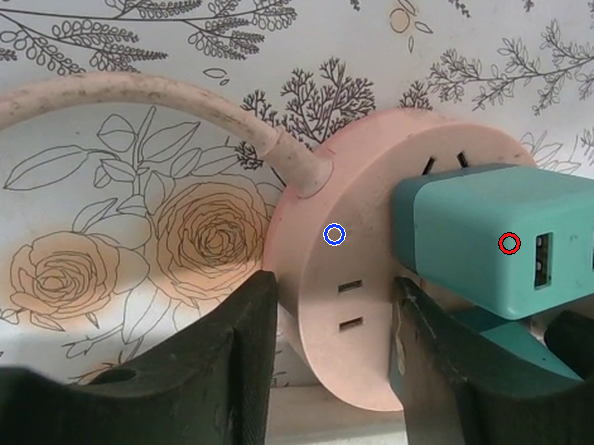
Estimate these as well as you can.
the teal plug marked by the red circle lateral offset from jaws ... Right by 1.4 inches.
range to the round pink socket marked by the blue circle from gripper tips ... 0.8 inches.
